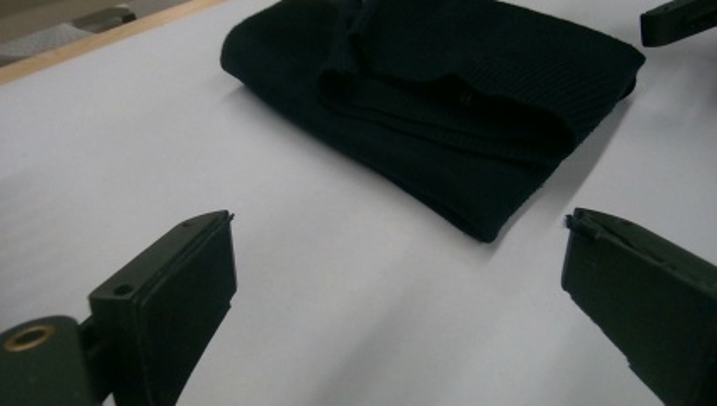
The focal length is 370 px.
camera range gap the spot at x=435, y=266 over the spot at x=151, y=307 = 12.4 centimeters
the spot at x=675, y=227 ↔ the garment at x=440, y=93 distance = 15.0 centimeters
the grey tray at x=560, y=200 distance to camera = not in the image
measured distance the spot at x=218, y=117 to the spot at x=252, y=285 = 14.8 centimeters
